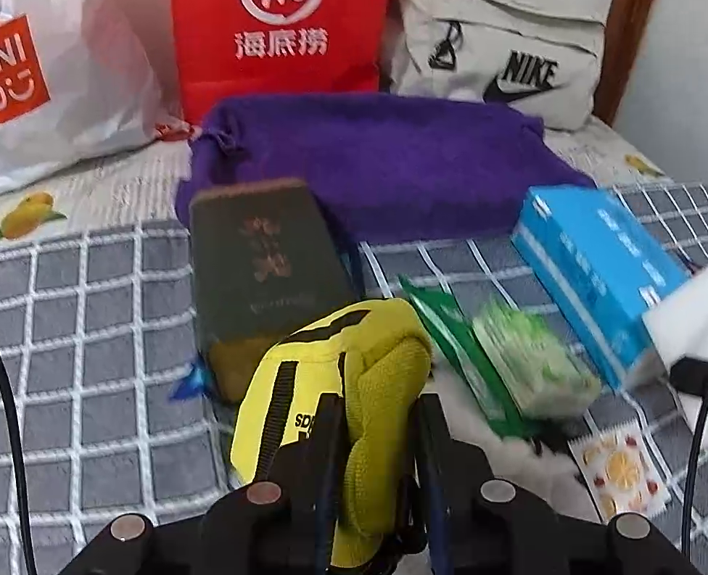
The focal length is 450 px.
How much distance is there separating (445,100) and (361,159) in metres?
0.15

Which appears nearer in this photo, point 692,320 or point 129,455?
point 692,320

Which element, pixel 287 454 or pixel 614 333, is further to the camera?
pixel 614 333

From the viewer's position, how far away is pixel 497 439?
0.19 m

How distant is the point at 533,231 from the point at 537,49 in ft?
1.04

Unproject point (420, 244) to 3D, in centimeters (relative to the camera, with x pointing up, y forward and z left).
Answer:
(3.3, 34.0, -5.1)

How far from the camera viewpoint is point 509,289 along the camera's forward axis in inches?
12.48

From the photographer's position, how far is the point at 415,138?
0.46m

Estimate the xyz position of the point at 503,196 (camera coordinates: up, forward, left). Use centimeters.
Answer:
(7.2, 33.2, -11.7)

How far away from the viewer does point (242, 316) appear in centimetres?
20.1

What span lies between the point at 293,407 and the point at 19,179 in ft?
1.40

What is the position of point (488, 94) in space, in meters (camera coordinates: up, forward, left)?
(0.234, 0.485, -0.160)

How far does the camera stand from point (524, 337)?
237 mm

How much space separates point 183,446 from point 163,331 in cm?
8.0

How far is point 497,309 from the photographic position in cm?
25.3

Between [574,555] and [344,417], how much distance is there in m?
0.06

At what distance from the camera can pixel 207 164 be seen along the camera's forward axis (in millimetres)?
332

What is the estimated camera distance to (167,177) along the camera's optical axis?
0.39 meters

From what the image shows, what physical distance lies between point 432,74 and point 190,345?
400mm

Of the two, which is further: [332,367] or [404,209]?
[404,209]

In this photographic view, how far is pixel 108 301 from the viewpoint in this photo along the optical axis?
0.27m

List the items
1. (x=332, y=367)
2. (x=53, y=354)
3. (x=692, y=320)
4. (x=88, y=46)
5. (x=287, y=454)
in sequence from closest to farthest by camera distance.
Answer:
(x=287, y=454) → (x=332, y=367) → (x=692, y=320) → (x=53, y=354) → (x=88, y=46)

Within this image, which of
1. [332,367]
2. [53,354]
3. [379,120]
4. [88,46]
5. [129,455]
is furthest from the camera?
[379,120]
